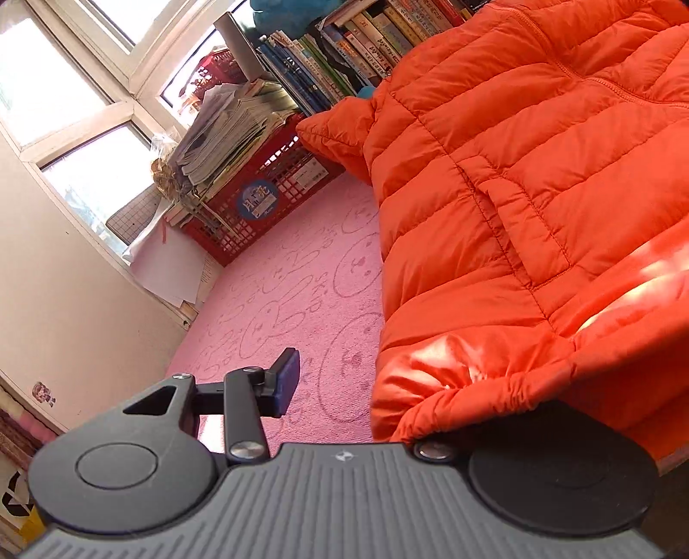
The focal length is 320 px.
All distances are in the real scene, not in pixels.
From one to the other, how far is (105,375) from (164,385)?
45.0 centimetres

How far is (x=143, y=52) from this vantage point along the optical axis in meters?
0.573

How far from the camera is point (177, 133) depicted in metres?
0.557

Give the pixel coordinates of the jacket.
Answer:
(517, 181)

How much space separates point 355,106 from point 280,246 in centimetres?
24.7

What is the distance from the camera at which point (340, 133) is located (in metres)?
0.311

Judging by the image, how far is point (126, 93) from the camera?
2.146 ft

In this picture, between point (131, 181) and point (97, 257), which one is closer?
point (97, 257)

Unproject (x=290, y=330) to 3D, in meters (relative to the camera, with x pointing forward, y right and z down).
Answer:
(0.273, -0.045, 0.044)

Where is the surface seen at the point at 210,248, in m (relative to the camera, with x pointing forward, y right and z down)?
(0.690, -0.303, -0.070)

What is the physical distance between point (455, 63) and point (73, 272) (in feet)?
2.012

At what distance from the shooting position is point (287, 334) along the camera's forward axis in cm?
27.1

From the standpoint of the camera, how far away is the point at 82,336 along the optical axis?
0.376 meters

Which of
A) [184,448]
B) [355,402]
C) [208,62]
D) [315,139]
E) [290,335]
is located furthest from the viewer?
[208,62]

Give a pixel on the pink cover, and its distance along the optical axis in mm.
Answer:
(276,301), 341 mm

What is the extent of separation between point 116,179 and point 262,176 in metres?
0.381

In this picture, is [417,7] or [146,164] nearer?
[417,7]

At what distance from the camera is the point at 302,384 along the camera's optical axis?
207 millimetres

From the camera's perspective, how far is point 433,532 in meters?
0.037
